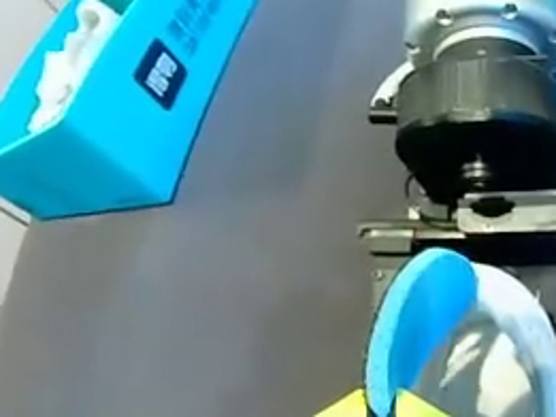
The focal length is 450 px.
Q: How far would I have to move to get from the spot at pixel x=73, y=105 to the spot at pixel x=28, y=37 in a straight line?
(a) 1542 mm
(b) 857 mm
(c) 2775 mm
A: (a)
Q: i need the depth for the spot at pixel x=73, y=105
(a) 336 mm
(b) 194 mm
A: (a)
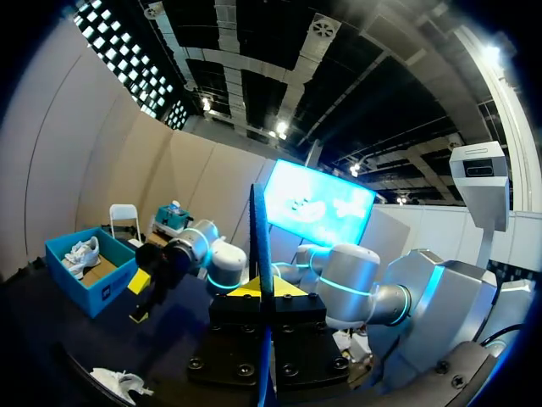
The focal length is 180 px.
Q: How far would I have to move to get from the spot at pixel x=170, y=169 to the spot at pixel x=191, y=144 in a straight line?
(a) 725 mm
(b) 492 mm
A: (b)
Q: i need the depth for the spot at pixel x=340, y=164
(a) 13018 mm
(b) 3780 mm
(c) 7015 mm
A: (c)
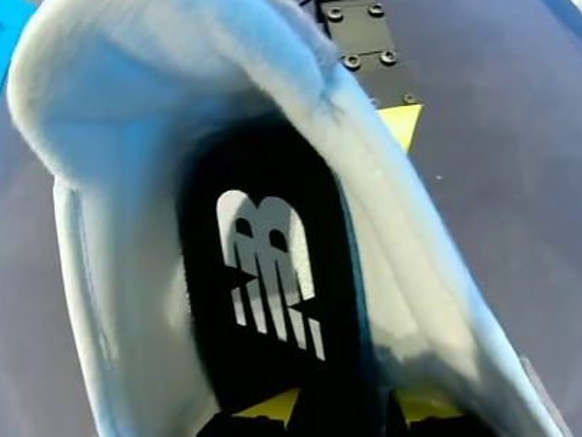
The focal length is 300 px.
Q: How far would I have to move to get from the spot at pixel x=529, y=152 to the spot at pixel x=581, y=232 in a straight line?
(a) 110 mm
(b) 16 mm
(c) 58 mm
(d) 31 mm
A: (c)
Q: i need the depth for the spot at pixel x=529, y=152
(a) 128 mm
(b) 799 mm
(c) 434 mm
(d) 236 mm
A: (a)
